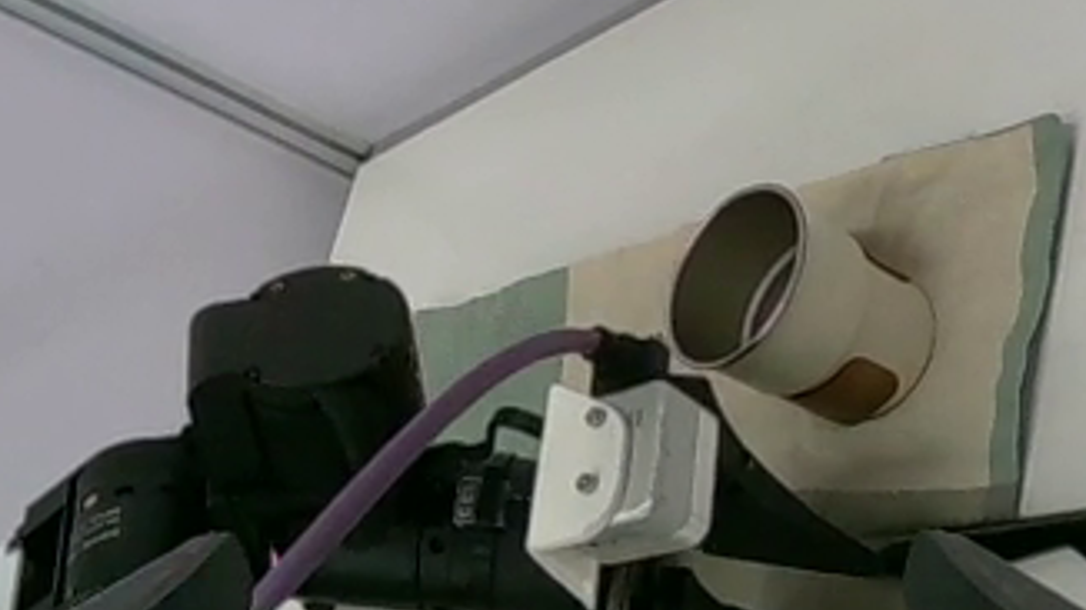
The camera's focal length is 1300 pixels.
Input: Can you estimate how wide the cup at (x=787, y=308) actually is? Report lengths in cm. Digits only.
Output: 6.8
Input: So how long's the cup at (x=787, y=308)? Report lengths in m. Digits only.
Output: 0.105
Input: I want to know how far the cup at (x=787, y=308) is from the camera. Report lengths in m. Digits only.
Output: 0.473
